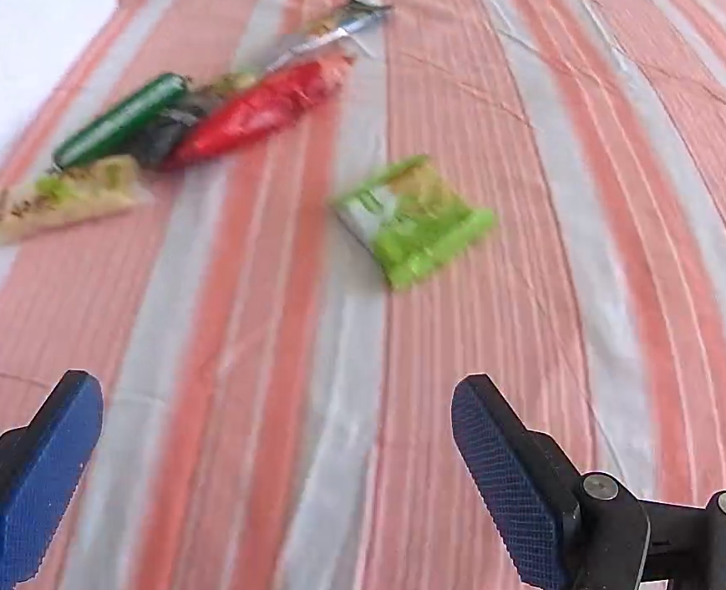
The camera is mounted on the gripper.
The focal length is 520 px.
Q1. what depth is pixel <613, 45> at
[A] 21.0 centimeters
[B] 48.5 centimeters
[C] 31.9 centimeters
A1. C

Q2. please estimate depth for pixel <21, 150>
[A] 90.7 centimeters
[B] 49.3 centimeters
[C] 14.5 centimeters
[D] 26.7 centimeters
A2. D

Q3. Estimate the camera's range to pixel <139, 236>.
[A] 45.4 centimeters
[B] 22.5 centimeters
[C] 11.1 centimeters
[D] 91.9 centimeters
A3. B

